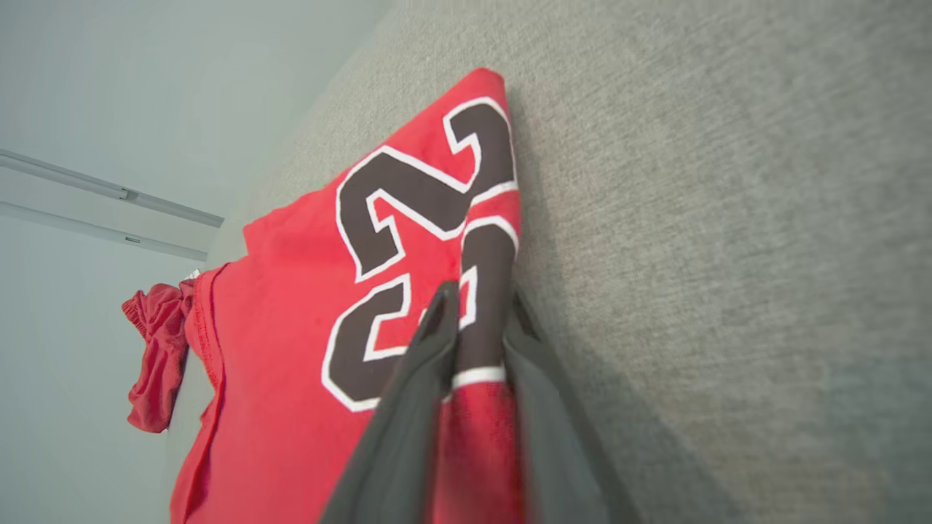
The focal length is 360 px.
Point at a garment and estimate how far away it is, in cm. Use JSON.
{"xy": [156, 310], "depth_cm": 45.7}
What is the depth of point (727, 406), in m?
0.073
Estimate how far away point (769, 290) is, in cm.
7.2
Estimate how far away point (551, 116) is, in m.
0.122
